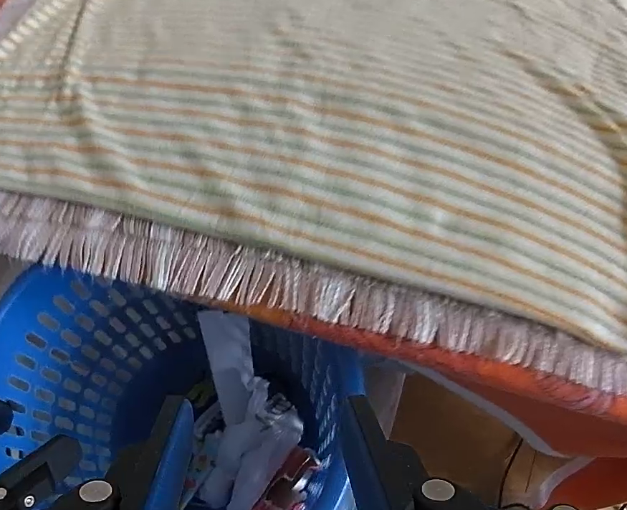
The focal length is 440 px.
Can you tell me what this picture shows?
A striped, fringed cloth lies above a blue perforated basket holding crumpled wrappers, with the gripper's fingers reaching in from the bottom edge.
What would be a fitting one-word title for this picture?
Fringe
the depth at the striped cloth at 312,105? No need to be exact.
approx. 221 mm
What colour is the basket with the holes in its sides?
Bright blue
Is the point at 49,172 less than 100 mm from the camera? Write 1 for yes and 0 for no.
0
